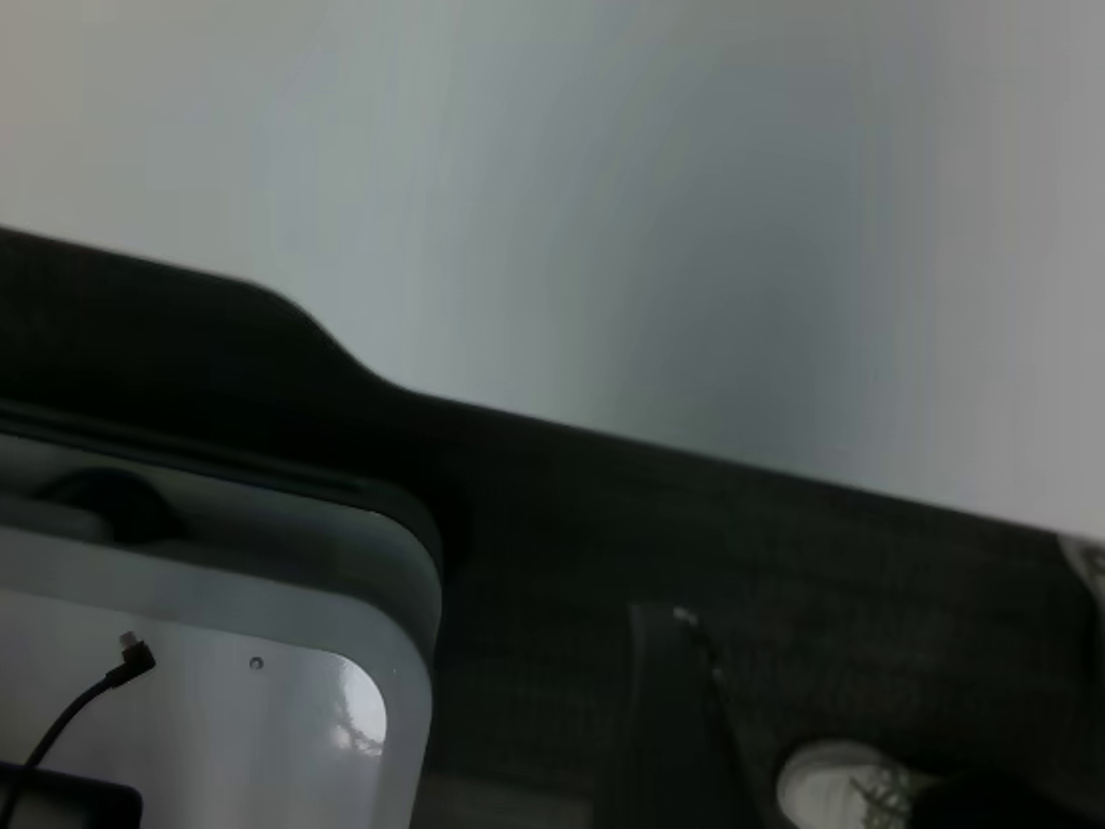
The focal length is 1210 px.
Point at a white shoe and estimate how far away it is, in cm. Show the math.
Pixel: (836, 784)
Endpoints: (778, 785), (928, 785)
Size in pixels = 928 − 778 = 150 px
True size ≈ 17.0 cm
Depth = focal length × true size ÷ size in pixels = 1210 × 17.0 ÷ 150 = 137.1 cm
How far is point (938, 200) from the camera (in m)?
0.392
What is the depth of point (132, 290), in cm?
138.7
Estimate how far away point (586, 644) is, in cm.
145.9
